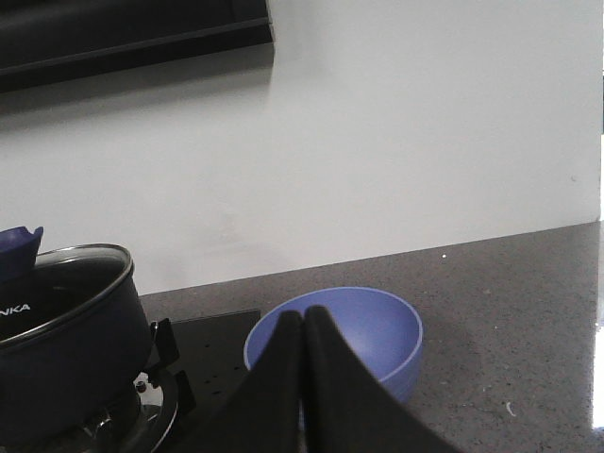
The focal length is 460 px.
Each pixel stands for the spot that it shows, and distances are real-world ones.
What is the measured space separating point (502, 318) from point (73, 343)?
397 mm

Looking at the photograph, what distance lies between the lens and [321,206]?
649mm

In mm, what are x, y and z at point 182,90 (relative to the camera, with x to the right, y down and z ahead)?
(-155, -159, 584)

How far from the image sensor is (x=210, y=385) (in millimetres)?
456

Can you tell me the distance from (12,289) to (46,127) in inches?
11.88

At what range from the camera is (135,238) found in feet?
2.128

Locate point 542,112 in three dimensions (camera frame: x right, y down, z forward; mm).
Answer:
(298, -131, 588)

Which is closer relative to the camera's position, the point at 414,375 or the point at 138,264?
the point at 414,375

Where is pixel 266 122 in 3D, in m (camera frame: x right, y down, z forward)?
(-0.051, -0.124, 0.605)

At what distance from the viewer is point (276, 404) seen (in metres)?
0.073

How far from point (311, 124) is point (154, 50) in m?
0.210

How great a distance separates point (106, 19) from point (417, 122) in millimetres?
389

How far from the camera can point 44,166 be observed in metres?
0.610

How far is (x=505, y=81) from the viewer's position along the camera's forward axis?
1.889 ft

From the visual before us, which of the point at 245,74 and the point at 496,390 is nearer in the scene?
the point at 496,390

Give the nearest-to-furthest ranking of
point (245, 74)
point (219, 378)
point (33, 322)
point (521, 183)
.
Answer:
point (33, 322)
point (219, 378)
point (245, 74)
point (521, 183)

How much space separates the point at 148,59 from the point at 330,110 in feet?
0.752

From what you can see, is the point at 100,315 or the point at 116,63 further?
the point at 116,63

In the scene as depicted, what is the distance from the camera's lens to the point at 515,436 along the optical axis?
345mm

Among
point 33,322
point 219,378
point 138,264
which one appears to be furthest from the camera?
point 138,264

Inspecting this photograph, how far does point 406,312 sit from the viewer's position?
40.2 cm

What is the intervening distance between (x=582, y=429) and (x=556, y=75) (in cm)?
41.5

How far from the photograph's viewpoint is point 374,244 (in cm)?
67.2
